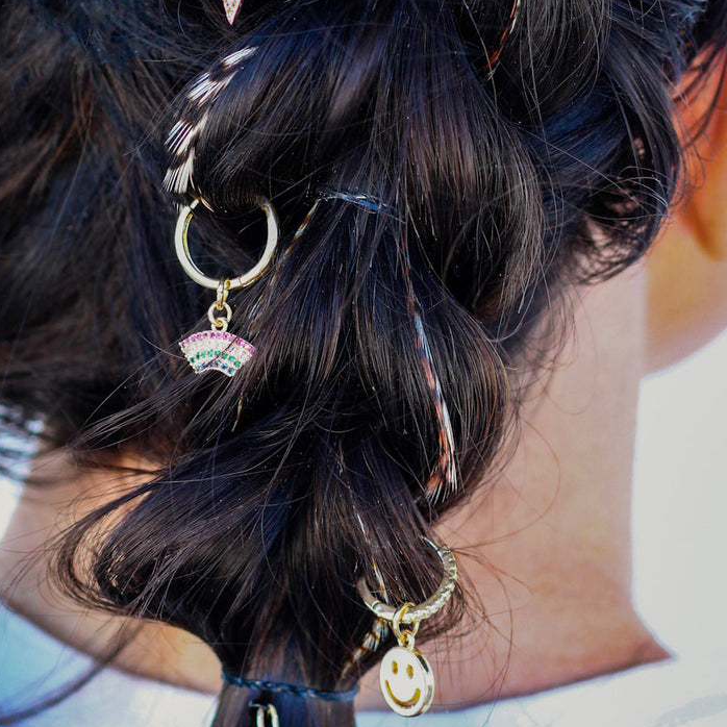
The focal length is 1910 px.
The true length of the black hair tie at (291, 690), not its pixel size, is 2.3 cm.
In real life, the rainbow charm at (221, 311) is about 2.8 cm long.
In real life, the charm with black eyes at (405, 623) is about 2.8 cm long.
